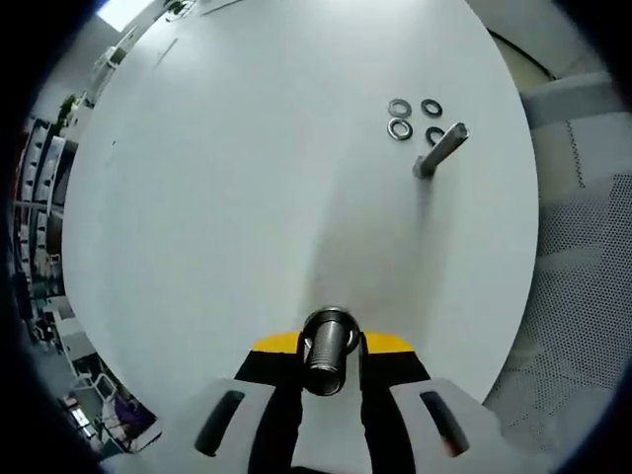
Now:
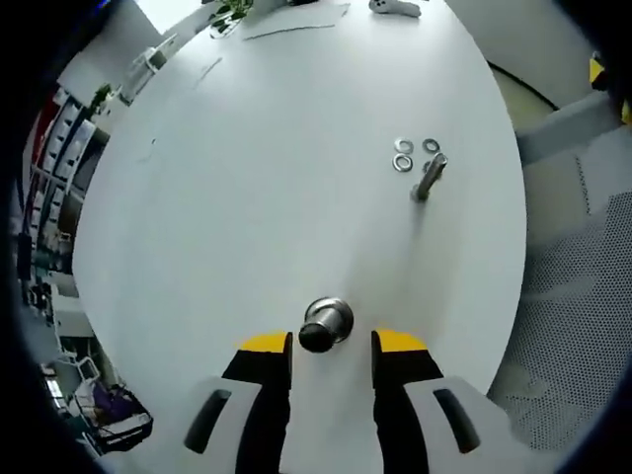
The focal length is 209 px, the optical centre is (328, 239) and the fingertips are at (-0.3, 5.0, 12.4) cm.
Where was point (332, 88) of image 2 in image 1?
[307, 50]
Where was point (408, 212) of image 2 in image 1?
[411, 191]
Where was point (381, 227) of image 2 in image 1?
[382, 211]
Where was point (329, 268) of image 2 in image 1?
[325, 260]
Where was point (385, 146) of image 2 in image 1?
[377, 111]
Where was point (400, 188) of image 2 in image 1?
[399, 161]
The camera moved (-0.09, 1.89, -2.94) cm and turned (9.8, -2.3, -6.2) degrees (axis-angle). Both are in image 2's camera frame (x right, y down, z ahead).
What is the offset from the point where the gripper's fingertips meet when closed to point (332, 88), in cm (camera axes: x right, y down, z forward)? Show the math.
In image 1: (307, 50)
Lens distortion: too large to triangulate
Depth by eye ≈ 21.3 cm
Right of the camera ≈ 0.5 cm
Down from the camera ≈ -19.0 cm
Offset = (right, down, depth) − fingertips = (0.5, -19.0, 21.3) − (-0.3, 5.0, 12.4) = (0.8, -24.0, 8.9) cm
If I closed now, would that point be between the fingertips? no
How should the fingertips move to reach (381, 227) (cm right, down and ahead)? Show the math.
In image 1: (382, 211)
Lens distortion: small
With the camera's turn undone = (382, 211) rotated by (-9.8, 2.3, 6.2) degrees = (392, 253)
Parallax in y = 253 − 227 = 26 px
Pixels from centre = 253 − 239 = 14 px
Depth = (focal length × move down − pixels from centre × move ahead) / parallax = (209 × 1.89 − 14 × (-2.94)) / 26 = (395.01 − (-41.16)) / 26 = 436.17 / 26 = 16.8 cm
Right of the camera = (x − centre x) × depth / focal length = (381 − 328) × 16.8 / 209 = 4.3 cm
Down from the camera = (y − centre y) × depth / focal length = (227 − 239) × 16.8 / 209 = -1.0 cm
Offset = (right, down, depth) − fingertips = (4.3, -1.0, 16.8) − (-0.3, 5.0, 12.4) = (4.6, -6.0, 4.4) cm
If I closed now, would that point be between the fingertips? no
